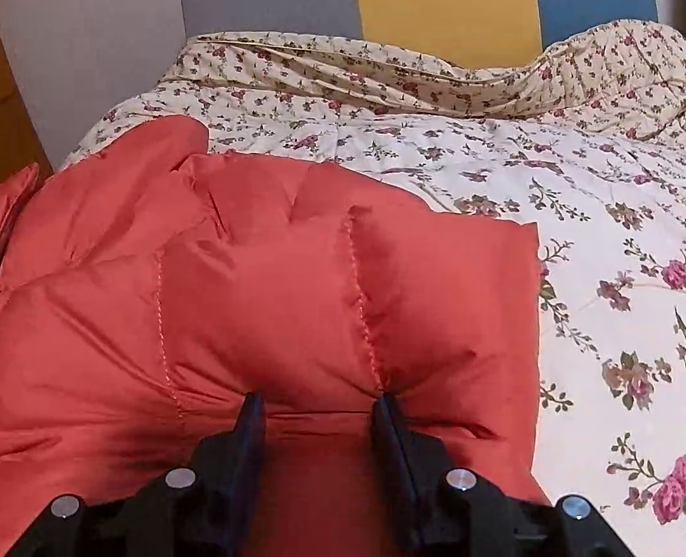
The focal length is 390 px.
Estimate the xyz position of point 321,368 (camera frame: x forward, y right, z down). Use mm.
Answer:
(101, -6, 24)

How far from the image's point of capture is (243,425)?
0.089 m

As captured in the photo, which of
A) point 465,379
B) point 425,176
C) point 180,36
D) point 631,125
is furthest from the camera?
point 180,36

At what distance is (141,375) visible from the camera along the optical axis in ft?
0.336

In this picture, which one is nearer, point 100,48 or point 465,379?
point 465,379

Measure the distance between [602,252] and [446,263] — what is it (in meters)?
0.135

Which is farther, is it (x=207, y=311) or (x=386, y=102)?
(x=386, y=102)

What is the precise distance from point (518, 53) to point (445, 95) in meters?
0.212

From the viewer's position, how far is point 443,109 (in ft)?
2.275

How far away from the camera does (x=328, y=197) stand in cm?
15.6

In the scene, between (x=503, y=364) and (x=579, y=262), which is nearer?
(x=503, y=364)

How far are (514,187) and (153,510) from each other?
238mm

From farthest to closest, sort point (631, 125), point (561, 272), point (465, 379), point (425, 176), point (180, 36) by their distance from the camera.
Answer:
point (180, 36) > point (631, 125) > point (425, 176) > point (561, 272) > point (465, 379)

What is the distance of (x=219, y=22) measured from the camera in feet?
2.247

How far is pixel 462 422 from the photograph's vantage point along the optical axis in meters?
0.091

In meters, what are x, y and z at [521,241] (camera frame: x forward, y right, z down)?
(0.121, 0.059, -0.013)

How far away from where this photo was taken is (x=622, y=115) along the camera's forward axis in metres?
0.626

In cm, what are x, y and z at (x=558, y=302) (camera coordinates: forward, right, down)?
(15.9, 9.7, 0.9)

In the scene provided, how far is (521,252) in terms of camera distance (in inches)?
4.66

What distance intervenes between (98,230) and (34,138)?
1.627 metres

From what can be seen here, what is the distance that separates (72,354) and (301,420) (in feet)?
0.248

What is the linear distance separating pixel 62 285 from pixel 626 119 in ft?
3.059

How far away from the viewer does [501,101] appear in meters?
0.641
